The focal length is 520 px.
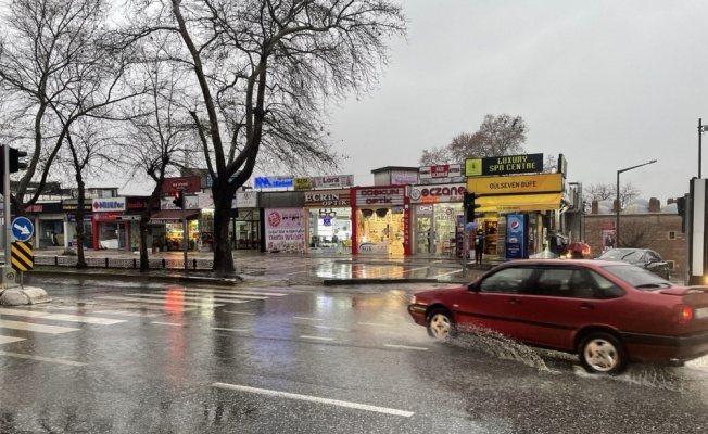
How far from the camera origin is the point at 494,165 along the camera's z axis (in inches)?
1131

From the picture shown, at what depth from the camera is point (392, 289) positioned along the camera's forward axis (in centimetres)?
1697

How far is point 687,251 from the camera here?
12336mm

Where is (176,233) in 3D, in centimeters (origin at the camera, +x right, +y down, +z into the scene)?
(-1379, 131, 4047)

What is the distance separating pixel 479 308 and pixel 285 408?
3.73m

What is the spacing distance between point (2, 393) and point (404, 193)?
85.9 feet

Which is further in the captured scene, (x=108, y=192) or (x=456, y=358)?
(x=108, y=192)

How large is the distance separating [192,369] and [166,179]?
1679cm

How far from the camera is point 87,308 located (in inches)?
497

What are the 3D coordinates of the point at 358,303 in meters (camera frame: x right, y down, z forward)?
(0.13, 2.23, 13.47)

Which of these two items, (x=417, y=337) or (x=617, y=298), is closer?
(x=617, y=298)

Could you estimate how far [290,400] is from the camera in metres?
5.41

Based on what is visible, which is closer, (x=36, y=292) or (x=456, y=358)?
(x=456, y=358)

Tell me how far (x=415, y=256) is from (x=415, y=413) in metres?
24.5

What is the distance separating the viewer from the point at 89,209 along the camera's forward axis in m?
44.0

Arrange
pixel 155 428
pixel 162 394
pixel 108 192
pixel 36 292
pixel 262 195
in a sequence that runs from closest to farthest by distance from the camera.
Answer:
pixel 155 428
pixel 162 394
pixel 36 292
pixel 262 195
pixel 108 192

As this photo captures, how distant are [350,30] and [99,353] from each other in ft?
46.0

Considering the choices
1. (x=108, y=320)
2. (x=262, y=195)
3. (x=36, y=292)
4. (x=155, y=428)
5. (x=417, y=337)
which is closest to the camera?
(x=155, y=428)

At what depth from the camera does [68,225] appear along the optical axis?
46.1 m

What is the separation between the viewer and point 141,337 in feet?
29.0

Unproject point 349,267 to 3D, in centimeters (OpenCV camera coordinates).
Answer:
(-23, 236, 2430)

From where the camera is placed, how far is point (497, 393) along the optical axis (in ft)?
18.5

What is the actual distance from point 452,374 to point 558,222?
1284 inches
